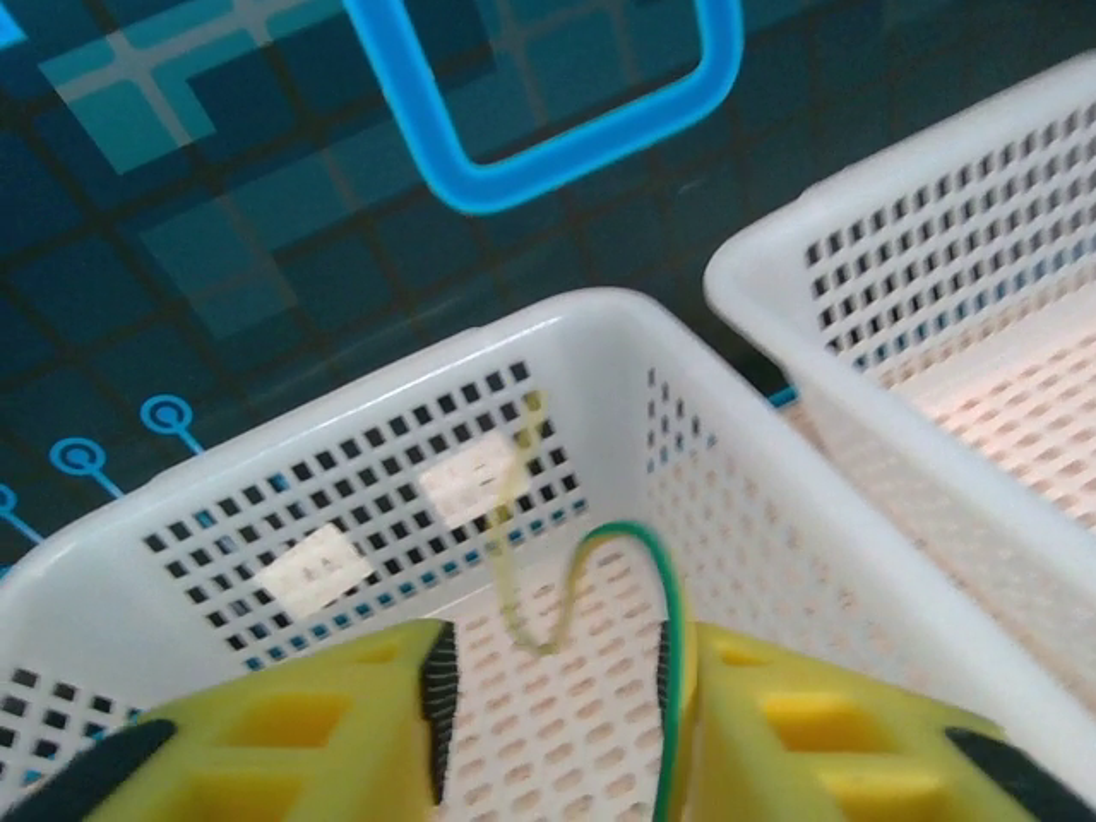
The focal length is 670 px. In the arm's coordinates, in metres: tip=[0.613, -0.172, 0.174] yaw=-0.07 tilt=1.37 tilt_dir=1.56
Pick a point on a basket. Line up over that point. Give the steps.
Basket: at (142, 607)
Spot straight below the gripper: (638, 799)
Gap right in the image ≈ -0.195 m
Gap up in the image ≈ 0.100 m
Image right, in the arm's axes = (cos(yaw), sin(yaw)) = (cos(-0.07), sin(-0.07)) = (0.998, -0.070)
Image up, in the arm's axes = (-sin(yaw), cos(yaw)) = (0.070, 0.998)
Move = gap right × image right + gap up × image up = -0.195 × (0.998, -0.070) + 0.100 × (0.070, 0.998) = (-0.188, 0.113) m
New position = tip + move = (0.613, -0.172) + (-0.188, 0.113) = (0.425, -0.059) m
Distance to move = √((-0.188)² + 0.113²) = 0.219 m
Lined up to begin with (within 0.02 m)? 0.219 ≥ 0.02, so no
